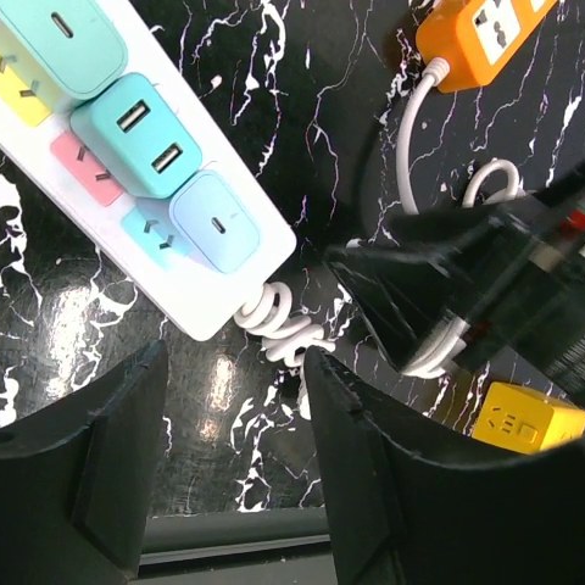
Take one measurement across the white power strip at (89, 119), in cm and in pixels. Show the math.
Actual size ≈ 7.8 cm
Opposite edges: (31, 178), (162, 49)
Apparent size = sqrt((162 - 31)^2 + (178 - 49)^2) = 184 px
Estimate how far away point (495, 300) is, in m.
0.193
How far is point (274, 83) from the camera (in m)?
0.263
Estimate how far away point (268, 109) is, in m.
0.265
